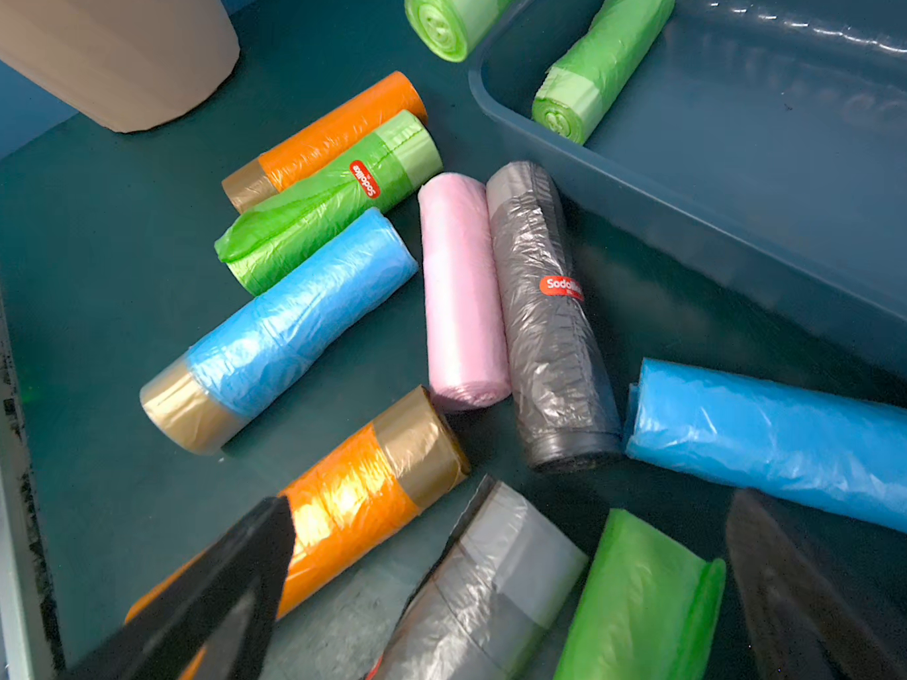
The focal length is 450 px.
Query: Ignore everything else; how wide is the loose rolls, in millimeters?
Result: 47 mm.
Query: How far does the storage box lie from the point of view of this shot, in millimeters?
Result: 210 mm.
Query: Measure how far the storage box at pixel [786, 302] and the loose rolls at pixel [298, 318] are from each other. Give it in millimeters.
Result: 250 mm.
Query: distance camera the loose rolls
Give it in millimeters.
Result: 248 mm.
